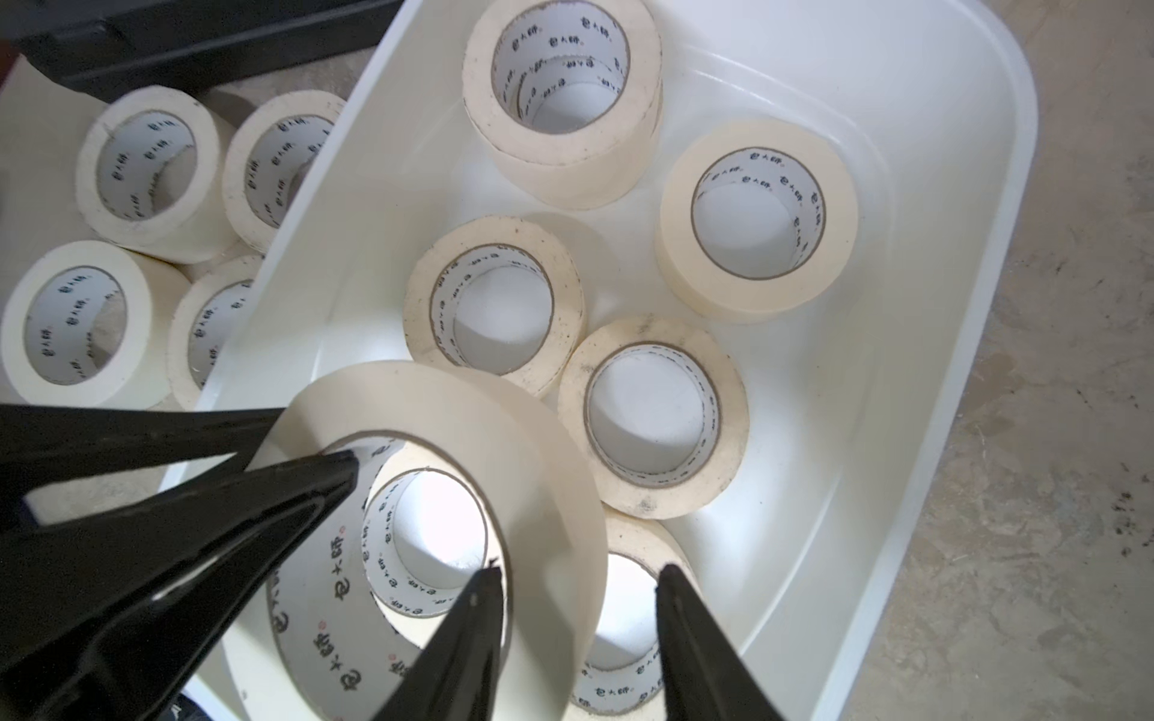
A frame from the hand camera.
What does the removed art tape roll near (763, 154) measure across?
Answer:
11.6 centimeters
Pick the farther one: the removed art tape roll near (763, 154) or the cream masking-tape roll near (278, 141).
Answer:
the cream masking-tape roll
